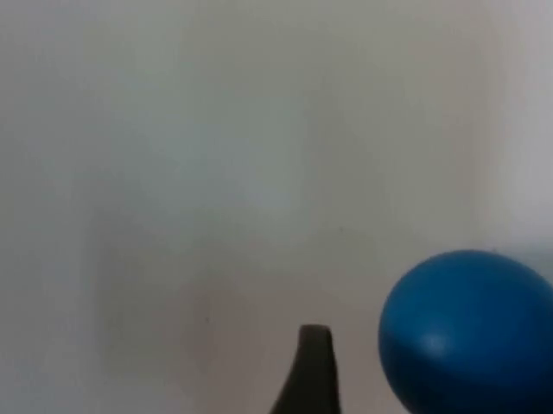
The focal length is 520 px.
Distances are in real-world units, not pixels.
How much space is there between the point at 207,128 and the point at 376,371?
84mm

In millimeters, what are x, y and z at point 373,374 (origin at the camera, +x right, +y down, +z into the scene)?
(28, 43, 150)

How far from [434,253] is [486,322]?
0.115ft

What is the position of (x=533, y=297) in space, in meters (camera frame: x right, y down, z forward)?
(0.057, 0.017, 0.117)

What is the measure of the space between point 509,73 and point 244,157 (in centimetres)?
7.4

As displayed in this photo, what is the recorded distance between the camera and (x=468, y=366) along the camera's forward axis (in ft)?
0.37

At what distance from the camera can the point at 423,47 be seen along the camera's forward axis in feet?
0.47

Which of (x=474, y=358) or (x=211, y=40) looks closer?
(x=474, y=358)

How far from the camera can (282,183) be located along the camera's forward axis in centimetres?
14.9

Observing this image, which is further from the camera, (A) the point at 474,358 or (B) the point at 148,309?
(B) the point at 148,309

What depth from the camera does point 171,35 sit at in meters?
0.15

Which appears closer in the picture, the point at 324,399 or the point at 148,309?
the point at 324,399

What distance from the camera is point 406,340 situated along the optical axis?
117mm

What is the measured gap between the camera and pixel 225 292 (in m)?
0.15

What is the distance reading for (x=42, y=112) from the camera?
156 mm

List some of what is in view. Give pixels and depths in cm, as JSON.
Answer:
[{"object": "blue ball", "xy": [467, 337], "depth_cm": 11.3}]

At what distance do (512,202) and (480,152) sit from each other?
16mm

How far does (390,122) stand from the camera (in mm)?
145
